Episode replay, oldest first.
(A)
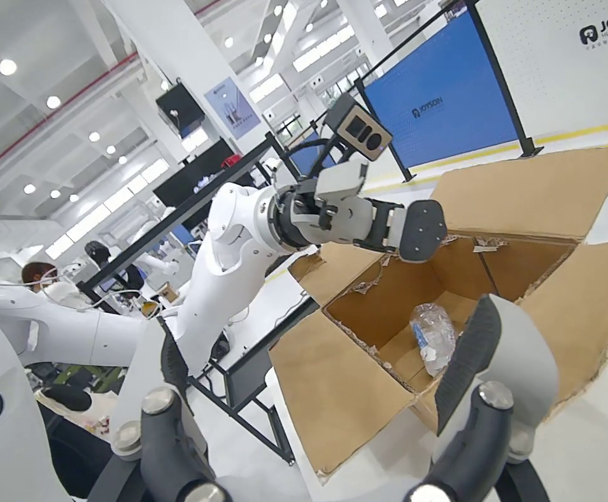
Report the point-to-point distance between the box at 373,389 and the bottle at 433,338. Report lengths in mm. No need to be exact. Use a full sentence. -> The box at 373,389 and the bottle at 433,338 sit about 226 mm from each other.
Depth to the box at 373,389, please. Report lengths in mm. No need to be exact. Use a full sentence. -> The distance between the camera and the box at 373,389 comes out to 305 mm.
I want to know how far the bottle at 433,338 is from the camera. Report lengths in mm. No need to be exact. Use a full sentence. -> In this image, the depth of the bottle at 433,338 is roughly 480 mm.
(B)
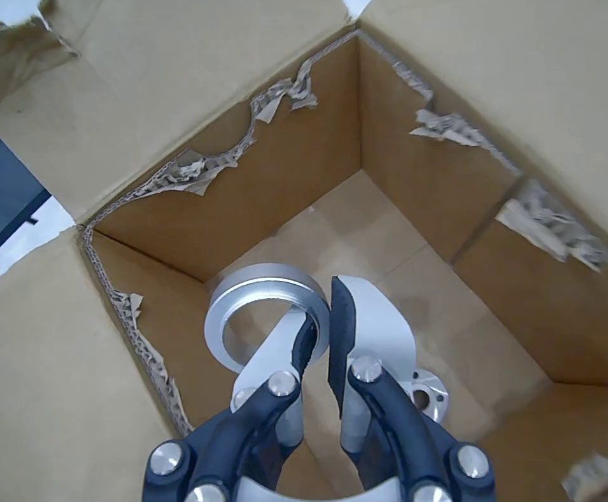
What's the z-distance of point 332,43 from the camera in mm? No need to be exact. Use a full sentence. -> In camera coordinates, point 332,43 has a depth of 224 mm.
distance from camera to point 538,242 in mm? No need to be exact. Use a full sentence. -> Point 538,242 sits 162 mm from the camera.
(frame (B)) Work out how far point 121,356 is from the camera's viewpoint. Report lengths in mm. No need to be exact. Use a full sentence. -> The range from the camera to point 121,356 is 179 mm.
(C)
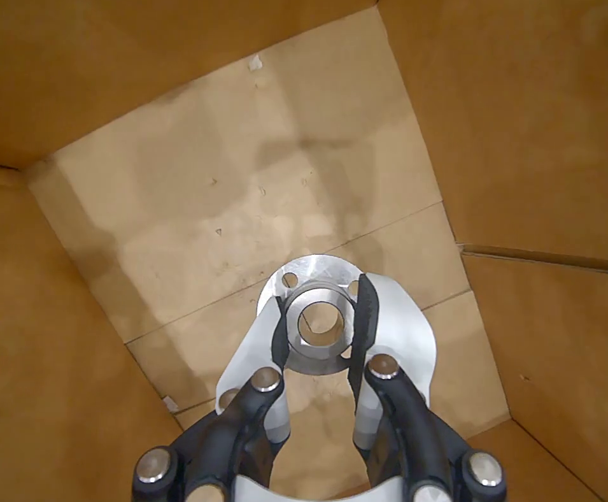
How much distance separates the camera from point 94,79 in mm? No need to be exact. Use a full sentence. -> Point 94,79 appears at a camera distance of 143 mm.
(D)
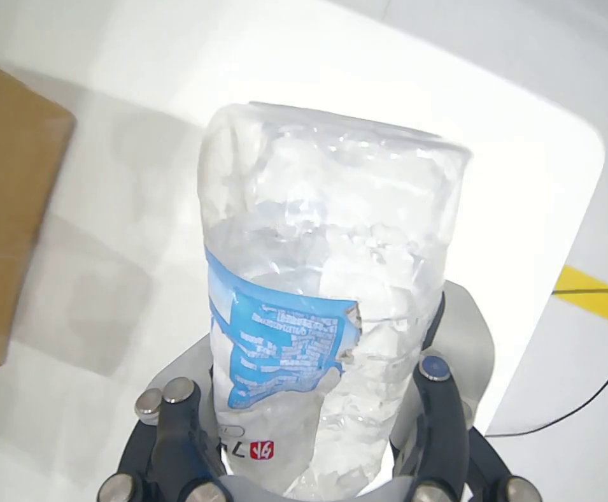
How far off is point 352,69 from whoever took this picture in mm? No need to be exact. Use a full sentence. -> Point 352,69 sits 258 mm from the camera.
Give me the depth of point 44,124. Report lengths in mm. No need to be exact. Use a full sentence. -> The camera is separated from point 44,124 by 240 mm.
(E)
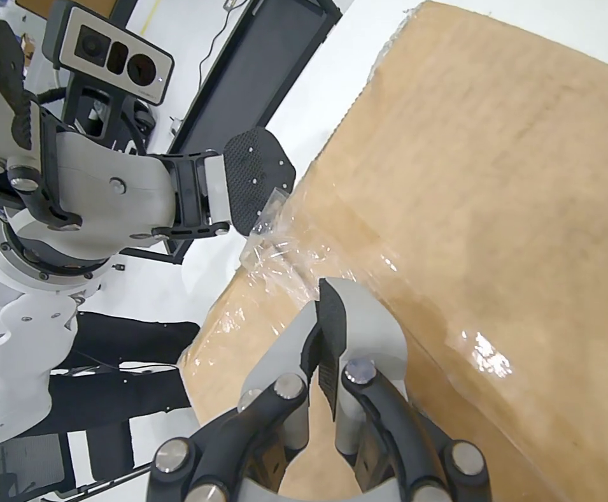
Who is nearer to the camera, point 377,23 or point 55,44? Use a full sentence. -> Of point 377,23 and point 55,44, the lower depth value goes to point 55,44.
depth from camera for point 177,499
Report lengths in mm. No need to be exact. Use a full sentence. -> From the viewpoint of this photo, point 177,499 is 59 mm away.
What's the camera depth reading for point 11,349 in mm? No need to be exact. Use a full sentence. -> The range from the camera to point 11,349 is 267 mm.
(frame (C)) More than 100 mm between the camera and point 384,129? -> yes
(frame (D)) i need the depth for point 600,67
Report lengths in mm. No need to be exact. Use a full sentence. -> The estimated depth of point 600,67 from the camera is 819 mm.
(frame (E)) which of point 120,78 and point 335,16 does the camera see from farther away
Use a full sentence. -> Out of point 120,78 and point 335,16, the one further from the camera is point 335,16.
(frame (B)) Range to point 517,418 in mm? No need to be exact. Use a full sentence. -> From where the picture was taken, point 517,418 is about 235 mm away.
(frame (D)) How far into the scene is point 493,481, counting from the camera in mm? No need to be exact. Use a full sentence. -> The distance between the lens and point 493,481 is 63 mm.
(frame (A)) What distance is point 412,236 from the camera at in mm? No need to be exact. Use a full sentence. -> Point 412,236 lies at roughly 287 mm from the camera.
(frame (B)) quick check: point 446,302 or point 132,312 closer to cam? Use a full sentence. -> Between point 446,302 and point 132,312, the one more in the foreground is point 132,312.
